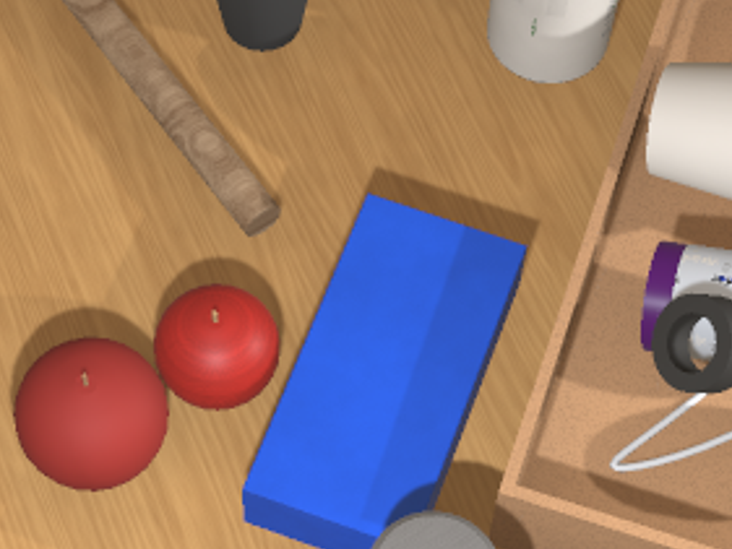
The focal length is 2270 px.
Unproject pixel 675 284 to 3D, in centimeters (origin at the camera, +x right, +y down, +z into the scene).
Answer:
(16.7, 0.6, 123.3)

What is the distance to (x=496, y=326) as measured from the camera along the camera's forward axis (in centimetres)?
123.9

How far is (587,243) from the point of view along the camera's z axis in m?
1.233

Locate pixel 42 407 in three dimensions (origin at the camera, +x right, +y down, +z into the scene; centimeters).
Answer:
(-16.9, 7.0, 118.3)

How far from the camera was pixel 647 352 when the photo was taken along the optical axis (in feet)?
4.211

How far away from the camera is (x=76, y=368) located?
46.78 inches

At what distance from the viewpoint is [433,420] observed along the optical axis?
1.211 m

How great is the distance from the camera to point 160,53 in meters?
1.370

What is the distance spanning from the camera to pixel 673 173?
4.119 ft

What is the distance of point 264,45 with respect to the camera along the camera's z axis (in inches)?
53.74

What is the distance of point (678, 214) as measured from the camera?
132.5cm
